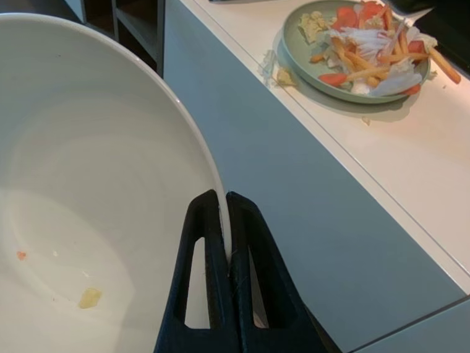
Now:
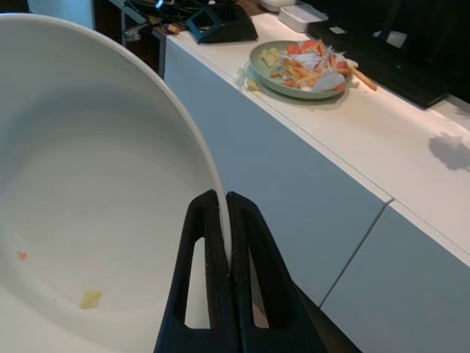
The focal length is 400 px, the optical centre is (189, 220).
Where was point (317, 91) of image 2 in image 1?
[379, 95]
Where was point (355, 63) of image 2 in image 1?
[434, 40]
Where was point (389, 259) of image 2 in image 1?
out of view
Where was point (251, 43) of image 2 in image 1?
out of view
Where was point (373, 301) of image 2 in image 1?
out of view
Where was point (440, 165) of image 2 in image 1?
out of view
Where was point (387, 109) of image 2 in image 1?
out of view
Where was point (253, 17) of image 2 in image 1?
out of view
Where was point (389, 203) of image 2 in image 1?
out of view
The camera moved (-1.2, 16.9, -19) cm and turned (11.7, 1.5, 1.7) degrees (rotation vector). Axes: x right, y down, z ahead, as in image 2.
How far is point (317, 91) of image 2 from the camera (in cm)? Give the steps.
Match in image 1: (379, 95)
Lens distortion: small
Without the rotation = (379, 95) rotated by (-11.7, -1.5, -1.7) degrees = (356, 176)
Parallax in y = 176 − 91 = 85 px
Pixels from centre = 176 − 220 = -44 px
Depth = (focal length × move down − pixels from centre × move ahead) ÷ parallax = (400 × 16.9 − (-44) × (-19)) ÷ 85 = (6760 − 836) ÷ 85 = 5924 ÷ 85 = 69.7 cm
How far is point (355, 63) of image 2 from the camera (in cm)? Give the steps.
Match in image 1: (434, 40)
Lens distortion: small
Without the rotation = (434, 40) rotated by (-11.7, -1.5, -1.7) degrees = (400, 127)
Parallax in y = 127 − 63 = 64 px
Pixels from centre = 127 − 220 = -93 px
Depth = (focal length × move down − pixels from centre × move ahead) ÷ parallax = (400 × 16.9 − (-93) × (-19)) ÷ 64 = (6760 − 1767) ÷ 64 = 4993 ÷ 64 = 78.0 cm
